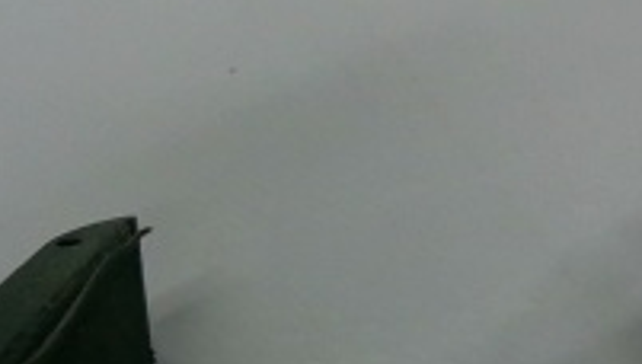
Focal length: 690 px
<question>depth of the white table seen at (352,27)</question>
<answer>About 13.5 centimeters.</answer>
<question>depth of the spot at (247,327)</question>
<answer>About 10.4 centimeters.</answer>
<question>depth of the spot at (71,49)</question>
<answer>About 13.4 centimeters.</answer>
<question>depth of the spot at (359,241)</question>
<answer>About 11.0 centimeters.</answer>
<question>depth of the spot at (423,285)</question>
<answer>About 10.6 centimeters.</answer>
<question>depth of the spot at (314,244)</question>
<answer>About 11.1 centimeters.</answer>
